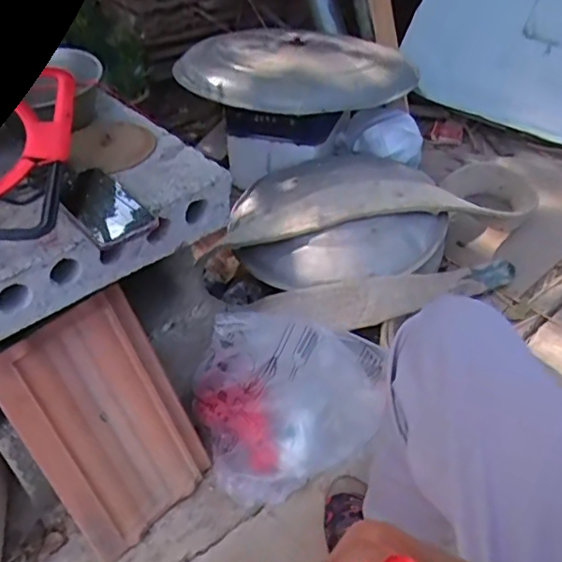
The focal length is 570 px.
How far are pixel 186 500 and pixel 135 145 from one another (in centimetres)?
53.3

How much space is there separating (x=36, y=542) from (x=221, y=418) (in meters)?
0.319

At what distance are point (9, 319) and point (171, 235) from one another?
21.6 cm

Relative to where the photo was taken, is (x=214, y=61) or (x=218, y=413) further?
(x=214, y=61)

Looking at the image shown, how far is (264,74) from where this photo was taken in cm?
136.3

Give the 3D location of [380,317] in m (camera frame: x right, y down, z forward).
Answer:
(0.184, 0.067, 1.055)

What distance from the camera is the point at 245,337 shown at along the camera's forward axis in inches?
34.00

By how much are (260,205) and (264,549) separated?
0.740 meters

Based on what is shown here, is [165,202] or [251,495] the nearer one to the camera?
[165,202]

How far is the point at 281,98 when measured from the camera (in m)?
1.305

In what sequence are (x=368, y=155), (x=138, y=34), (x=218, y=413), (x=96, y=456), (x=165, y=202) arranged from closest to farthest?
(x=165, y=202), (x=96, y=456), (x=218, y=413), (x=368, y=155), (x=138, y=34)

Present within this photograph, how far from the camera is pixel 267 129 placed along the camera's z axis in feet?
4.658

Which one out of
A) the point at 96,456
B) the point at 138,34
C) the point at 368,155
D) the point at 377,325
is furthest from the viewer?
the point at 138,34

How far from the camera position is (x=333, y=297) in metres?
1.056

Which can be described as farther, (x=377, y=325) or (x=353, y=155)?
(x=353, y=155)

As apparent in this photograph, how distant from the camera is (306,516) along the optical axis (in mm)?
835

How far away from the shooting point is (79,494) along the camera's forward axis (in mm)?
756

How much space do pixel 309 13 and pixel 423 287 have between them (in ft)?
4.753

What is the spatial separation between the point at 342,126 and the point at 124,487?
1.141 meters

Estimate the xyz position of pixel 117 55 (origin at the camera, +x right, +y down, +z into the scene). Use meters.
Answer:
(-0.500, -0.690, 1.750)

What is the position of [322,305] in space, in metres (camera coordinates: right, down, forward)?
(0.077, 0.046, 1.062)

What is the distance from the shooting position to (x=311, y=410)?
847mm

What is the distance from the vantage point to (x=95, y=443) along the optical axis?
78.9cm
